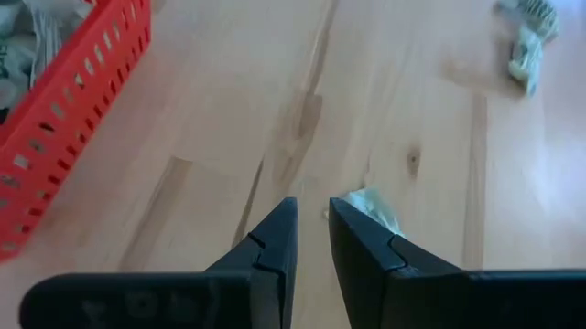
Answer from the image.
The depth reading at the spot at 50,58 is 139mm.
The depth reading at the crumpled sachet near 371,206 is 158mm.
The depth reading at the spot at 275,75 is 179mm.
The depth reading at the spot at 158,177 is 146mm.
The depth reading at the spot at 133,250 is 133mm.
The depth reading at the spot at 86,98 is 122mm.
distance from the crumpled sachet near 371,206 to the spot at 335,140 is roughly 42mm
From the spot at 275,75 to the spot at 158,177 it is 88mm.
